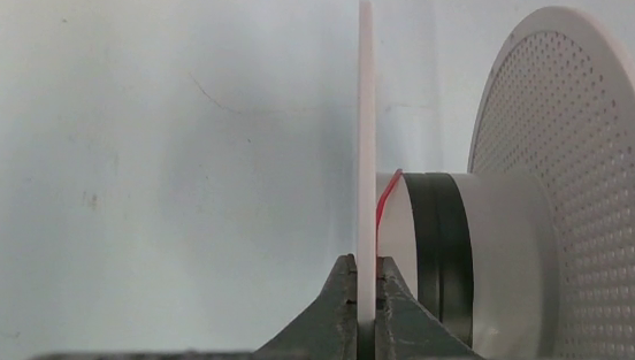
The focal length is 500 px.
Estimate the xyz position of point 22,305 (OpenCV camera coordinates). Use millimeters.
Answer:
(-183, 79, 327)

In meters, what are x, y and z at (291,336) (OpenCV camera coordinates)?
(-0.004, 0.028, 0.087)

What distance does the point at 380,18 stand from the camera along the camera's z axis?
1.198 ft

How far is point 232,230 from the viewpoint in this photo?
33.5cm

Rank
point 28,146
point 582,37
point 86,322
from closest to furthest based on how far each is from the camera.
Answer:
1. point 582,37
2. point 86,322
3. point 28,146

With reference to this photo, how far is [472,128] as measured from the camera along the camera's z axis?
1.141 feet

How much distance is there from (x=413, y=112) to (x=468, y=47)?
2.61 inches

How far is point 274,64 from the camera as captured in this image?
35.9 cm

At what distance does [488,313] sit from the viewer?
146 mm

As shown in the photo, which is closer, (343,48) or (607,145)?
(607,145)

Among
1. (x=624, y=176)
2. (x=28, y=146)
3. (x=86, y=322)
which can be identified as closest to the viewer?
(x=624, y=176)

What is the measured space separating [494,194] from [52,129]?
0.302 m

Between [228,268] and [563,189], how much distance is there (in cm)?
23.7

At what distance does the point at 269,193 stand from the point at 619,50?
0.250m

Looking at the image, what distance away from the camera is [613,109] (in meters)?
0.116

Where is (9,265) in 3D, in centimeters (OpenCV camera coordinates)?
(-19.3, 5.4, 33.2)

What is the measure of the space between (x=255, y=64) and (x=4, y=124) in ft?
0.553

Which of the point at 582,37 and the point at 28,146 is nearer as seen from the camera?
the point at 582,37

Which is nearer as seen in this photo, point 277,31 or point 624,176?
point 624,176

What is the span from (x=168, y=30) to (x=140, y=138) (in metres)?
0.080

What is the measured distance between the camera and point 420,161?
34.3 cm

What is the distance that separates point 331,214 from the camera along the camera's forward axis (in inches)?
13.25

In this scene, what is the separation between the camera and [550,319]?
0.460 ft
